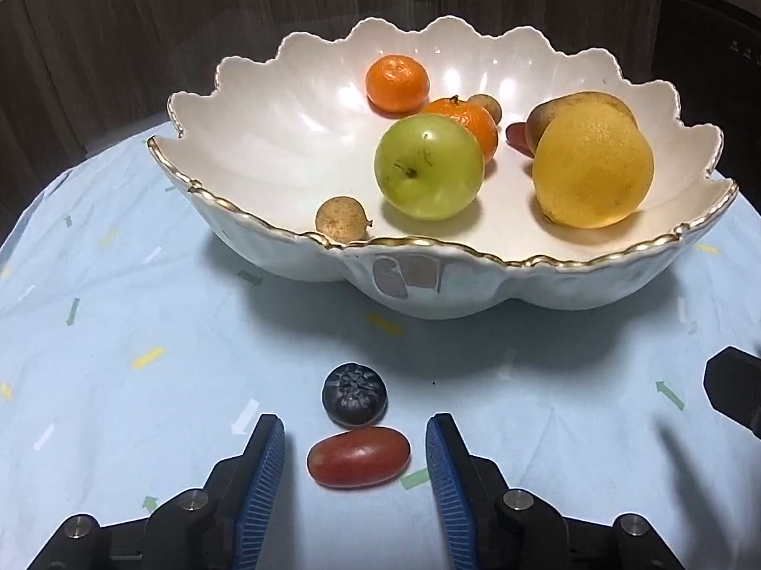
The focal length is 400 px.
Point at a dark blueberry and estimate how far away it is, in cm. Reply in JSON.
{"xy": [354, 394], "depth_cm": 12.6}
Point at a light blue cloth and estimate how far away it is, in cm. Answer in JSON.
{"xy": [96, 335], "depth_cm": 16.3}
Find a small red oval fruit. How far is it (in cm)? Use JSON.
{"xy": [359, 458], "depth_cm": 11.2}
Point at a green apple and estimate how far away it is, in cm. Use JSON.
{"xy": [429, 165], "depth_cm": 15.1}
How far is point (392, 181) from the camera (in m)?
0.16
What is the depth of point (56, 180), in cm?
28.4
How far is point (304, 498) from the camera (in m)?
0.12
